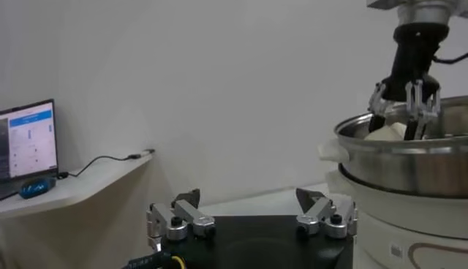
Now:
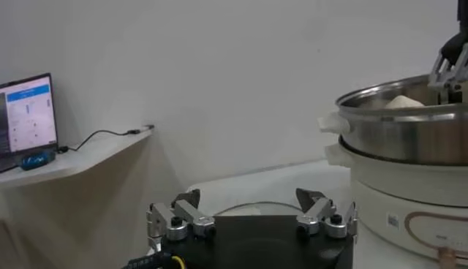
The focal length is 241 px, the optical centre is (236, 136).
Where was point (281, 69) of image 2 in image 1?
[279, 94]
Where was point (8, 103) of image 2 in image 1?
[10, 128]
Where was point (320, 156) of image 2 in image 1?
[321, 179]
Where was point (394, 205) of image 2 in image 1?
[397, 235]
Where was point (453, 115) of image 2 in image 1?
[450, 149]
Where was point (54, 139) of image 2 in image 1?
[54, 164]
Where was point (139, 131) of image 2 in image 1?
[140, 156]
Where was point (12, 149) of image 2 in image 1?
[12, 174]
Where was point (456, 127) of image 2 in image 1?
[453, 161]
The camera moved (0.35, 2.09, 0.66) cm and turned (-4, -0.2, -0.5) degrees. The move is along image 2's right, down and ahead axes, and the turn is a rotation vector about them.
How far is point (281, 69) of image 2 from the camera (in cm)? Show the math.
Same point in image 1: (279, 94)
Lens distortion: small
Without the rotation = (279, 94) rotated by (4, 0.2, 0.5) degrees = (281, 77)
Disparity in y = 77 - 69 = 8 px, too small to triangulate
Depth ~ 69.5 cm
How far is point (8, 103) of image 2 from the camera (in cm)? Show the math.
Same point in image 1: (10, 128)
Lens distortion: small
Without the rotation = (10, 128) rotated by (4, 0.2, 0.5) degrees = (11, 109)
Disparity in y = 109 - 103 = 6 px, too small to triangulate
Depth ~ 75.0 cm
